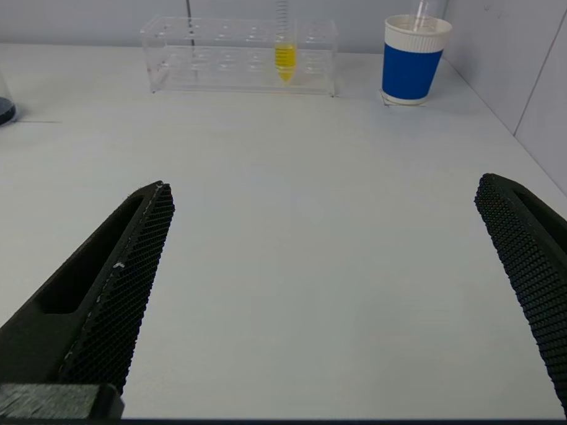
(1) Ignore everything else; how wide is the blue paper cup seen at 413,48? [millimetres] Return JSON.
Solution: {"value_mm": 63}
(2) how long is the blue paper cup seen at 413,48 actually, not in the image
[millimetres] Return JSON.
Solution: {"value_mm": 89}
